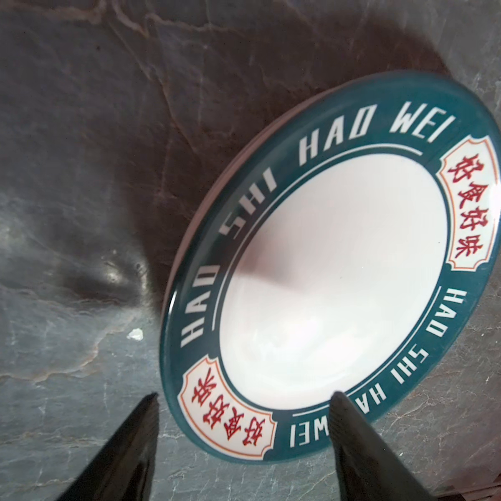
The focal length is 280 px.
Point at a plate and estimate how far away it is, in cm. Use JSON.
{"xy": [332, 266], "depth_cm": 13.3}
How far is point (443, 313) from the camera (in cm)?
16.8
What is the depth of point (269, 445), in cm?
14.8
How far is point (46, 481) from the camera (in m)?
0.137
